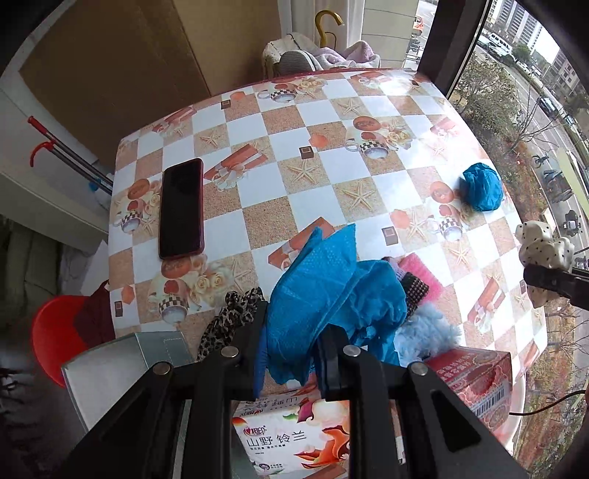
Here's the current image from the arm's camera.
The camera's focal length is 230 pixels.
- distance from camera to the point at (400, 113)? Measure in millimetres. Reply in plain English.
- Measured from the camera, the point at (400, 113) is 348 millimetres away.
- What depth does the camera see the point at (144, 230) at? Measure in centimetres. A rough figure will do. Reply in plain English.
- The point at (144, 230) lies at roughly 32 centimetres from the camera.
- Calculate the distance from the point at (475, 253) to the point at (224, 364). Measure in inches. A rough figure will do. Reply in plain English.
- distance from the point at (475, 253) to the point at (224, 364) is roughly 15 inches
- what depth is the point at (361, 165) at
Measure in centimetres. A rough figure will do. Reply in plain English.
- The range from the camera to the point at (361, 165) is 32 centimetres.
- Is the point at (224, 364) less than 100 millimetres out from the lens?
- yep
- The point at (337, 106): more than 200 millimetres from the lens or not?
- yep
